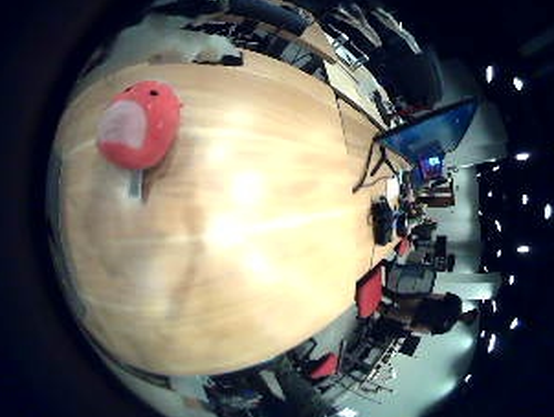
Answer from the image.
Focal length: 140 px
### Which of these is closer to the viewer: the spot at pixel 334,296 or the spot at pixel 382,120?
The spot at pixel 334,296.

### Which of these is closer to the viewer: the spot at pixel 235,153 or the spot at pixel 415,228?
The spot at pixel 235,153.

### Which of these is closer to the viewer: the spot at pixel 189,219 or the spot at pixel 329,311?
The spot at pixel 189,219.

### How far away does the spot at pixel 197,109 sit from the point where this was shot? In centimetres, please.
17.8 cm.

